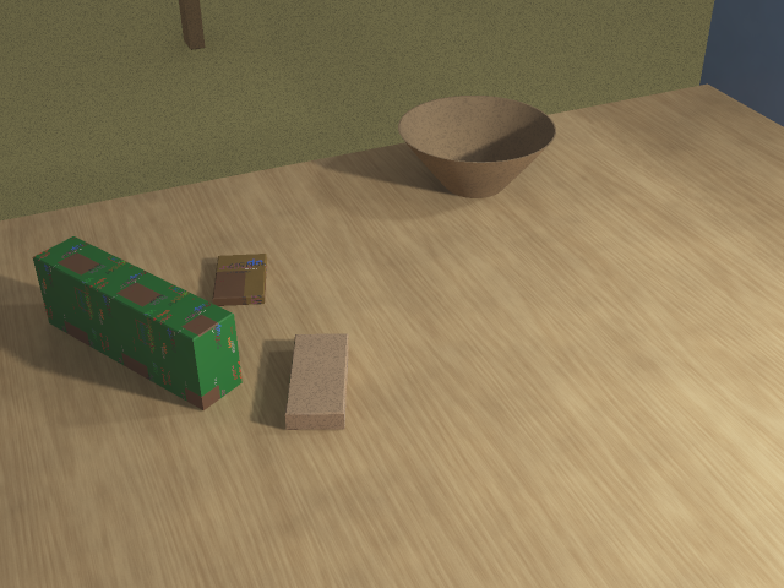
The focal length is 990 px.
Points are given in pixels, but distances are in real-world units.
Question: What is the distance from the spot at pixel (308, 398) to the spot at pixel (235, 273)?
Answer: about 6.4 inches

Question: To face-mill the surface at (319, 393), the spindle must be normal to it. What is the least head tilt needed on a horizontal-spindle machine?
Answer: about 90 deg

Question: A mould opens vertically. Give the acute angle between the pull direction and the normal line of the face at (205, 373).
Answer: about 90 deg

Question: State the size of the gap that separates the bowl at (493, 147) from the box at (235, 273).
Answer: about 5.8 inches

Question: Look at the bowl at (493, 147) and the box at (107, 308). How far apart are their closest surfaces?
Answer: about 9.8 inches

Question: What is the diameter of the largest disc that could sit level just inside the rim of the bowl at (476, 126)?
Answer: about 5.1 inches

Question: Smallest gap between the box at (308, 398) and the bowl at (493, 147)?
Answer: about 7.6 inches

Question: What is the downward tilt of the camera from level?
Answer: about 34 deg

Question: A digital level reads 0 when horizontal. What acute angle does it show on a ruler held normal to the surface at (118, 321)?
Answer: about 0 deg

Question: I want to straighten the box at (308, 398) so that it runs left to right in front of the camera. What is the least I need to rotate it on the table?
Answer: about 90 deg

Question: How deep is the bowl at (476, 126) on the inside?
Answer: about 1.8 inches

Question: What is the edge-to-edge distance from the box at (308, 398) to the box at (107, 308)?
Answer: about 1.3 inches

